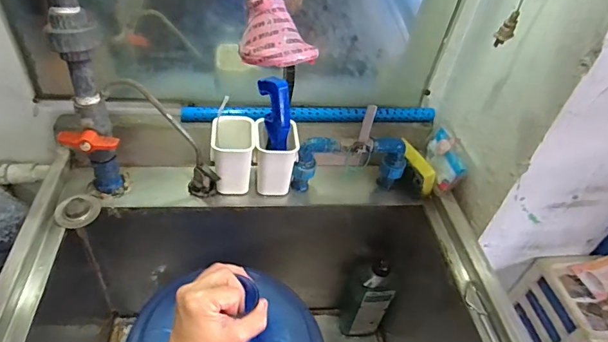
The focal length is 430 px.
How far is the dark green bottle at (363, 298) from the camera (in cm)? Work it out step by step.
Endpoints: (380, 259), (354, 336)
Real span ~ 17.6 cm
Apparent span = sqrt((380 - 354)**2 + (336 - 259)**2) = 81 px
Depth = focal length * real span / apparent span = 430 * 17.6 / 81 = 93.4 cm
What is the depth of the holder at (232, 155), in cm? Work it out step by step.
Endpoints: (232, 115), (232, 195)
Real span ~ 13.8 cm
Apparent span = 195 - 115 = 80 px
Depth = focal length * real span / apparent span = 430 * 13.8 / 80 = 74.2 cm
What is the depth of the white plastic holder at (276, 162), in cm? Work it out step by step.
Endpoints: (262, 118), (266, 196)
Real span ~ 13.5 cm
Apparent span = sqrt((266 - 262)**2 + (196 - 118)**2) = 78 px
Depth = focal length * real span / apparent span = 430 * 13.5 / 78 = 74.4 cm
